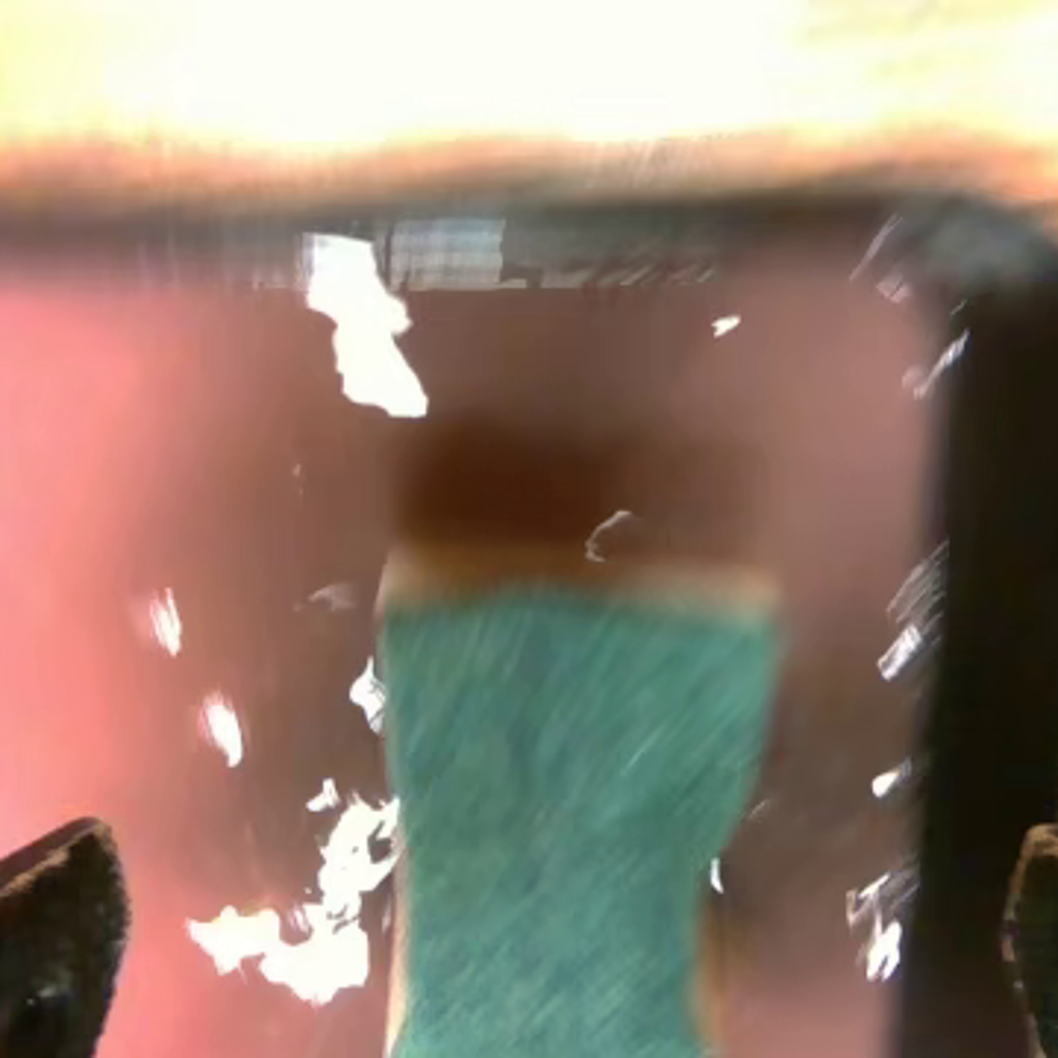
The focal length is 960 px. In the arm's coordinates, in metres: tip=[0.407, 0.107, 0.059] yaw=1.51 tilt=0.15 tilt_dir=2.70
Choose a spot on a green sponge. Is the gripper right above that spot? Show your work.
Green sponge: at (577, 733)
Going straight down, the gripper lands at: (544, 641)
Gap right in the picture ≈ 0.006 m
Gap up in the picture ≈ -0.015 m
Picture right, in the arm's axes = (cos(yaw), sin(yaw)) = (cos(1.51), sin(1.51)) = (0.061, 0.998)
Picture up, in the arm's axes = (-sin(yaw), cos(yaw)) = (-0.998, 0.061)
Move = gap right * picture right + gap up * picture up = 0.006 * (0.061, 0.998) + (-0.015) * (-0.998, 0.061) = (0.015, 0.005) m
Target = tip + move = (0.407, 0.107) + (0.015, 0.005) = (0.422, 0.112) m
Length of the move = sqrt(0.015^2 + 0.005^2) = 0.016 m
Lined up (within 0.02 m)? 0.016 < 0.02, so yes
